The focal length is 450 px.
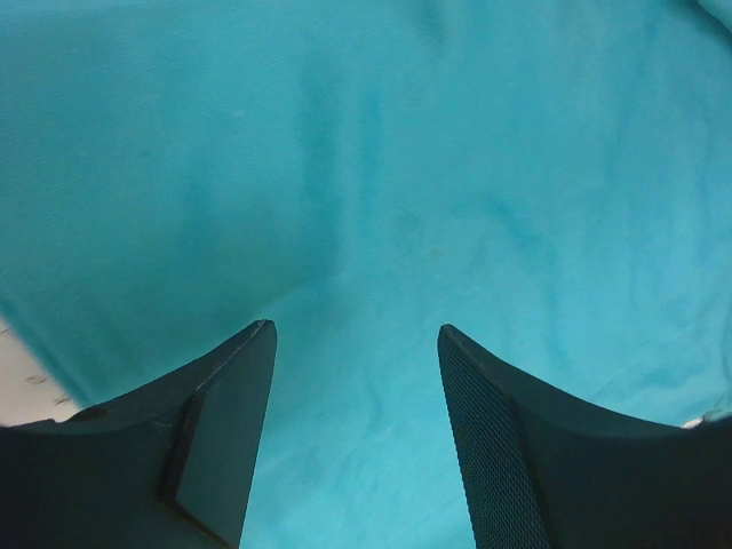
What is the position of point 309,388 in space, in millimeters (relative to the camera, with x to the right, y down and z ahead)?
(-21, 48, 198)

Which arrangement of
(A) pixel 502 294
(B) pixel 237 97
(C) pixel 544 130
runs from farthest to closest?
(A) pixel 502 294 > (C) pixel 544 130 > (B) pixel 237 97

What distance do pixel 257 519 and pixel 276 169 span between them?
16.5 cm

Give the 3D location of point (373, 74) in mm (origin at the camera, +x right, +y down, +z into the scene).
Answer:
(6, -73, 161)

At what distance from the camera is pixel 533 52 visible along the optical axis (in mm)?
190

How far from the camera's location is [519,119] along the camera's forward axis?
0.199 m

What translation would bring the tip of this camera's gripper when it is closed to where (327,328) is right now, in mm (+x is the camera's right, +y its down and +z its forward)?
(-11, 3, 42)

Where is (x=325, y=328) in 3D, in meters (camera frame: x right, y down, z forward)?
(-0.013, 0.021, 0.191)

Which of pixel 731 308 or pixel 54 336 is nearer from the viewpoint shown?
pixel 54 336

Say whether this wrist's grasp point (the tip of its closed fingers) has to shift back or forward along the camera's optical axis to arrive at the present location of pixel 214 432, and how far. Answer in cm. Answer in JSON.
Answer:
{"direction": "back", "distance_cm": 5.8}

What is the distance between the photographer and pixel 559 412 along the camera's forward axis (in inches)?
2.98

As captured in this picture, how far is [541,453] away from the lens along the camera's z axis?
0.065 metres

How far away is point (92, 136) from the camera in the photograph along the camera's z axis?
0.128 metres

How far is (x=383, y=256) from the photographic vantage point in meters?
0.192

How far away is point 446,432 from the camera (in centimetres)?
25.9

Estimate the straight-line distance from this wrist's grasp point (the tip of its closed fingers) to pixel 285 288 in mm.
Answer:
40

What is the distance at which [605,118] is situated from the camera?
22.7 centimetres

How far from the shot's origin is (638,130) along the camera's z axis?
24.3 cm

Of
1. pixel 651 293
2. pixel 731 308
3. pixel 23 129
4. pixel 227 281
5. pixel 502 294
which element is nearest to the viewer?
pixel 23 129

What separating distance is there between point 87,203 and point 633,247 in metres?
0.296

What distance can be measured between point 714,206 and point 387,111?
283 millimetres

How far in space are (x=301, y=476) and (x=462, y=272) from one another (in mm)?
126

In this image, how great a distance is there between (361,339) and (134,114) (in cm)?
12.4

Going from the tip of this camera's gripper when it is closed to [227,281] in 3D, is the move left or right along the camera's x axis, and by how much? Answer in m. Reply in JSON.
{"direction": "left", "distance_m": 0.046}

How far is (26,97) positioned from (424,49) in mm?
129

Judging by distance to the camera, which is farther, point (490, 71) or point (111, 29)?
point (490, 71)
